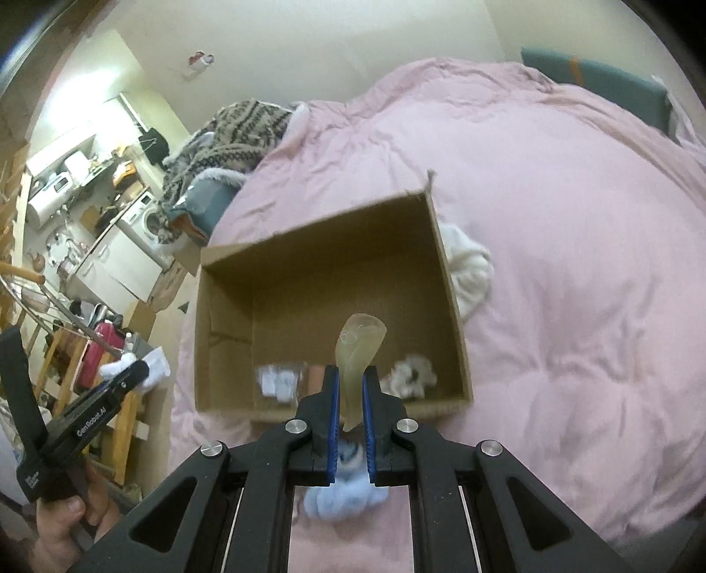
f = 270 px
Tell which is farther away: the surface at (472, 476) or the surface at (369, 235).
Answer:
The surface at (369, 235)
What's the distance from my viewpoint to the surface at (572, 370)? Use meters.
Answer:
Approx. 0.198 metres
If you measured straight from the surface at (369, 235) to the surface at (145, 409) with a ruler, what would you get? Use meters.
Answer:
Approx. 1.776 metres
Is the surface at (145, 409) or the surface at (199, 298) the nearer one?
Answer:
The surface at (199, 298)
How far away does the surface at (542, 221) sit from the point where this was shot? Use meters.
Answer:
Approx. 0.314 metres
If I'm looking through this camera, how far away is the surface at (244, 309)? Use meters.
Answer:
Approx. 0.375 metres
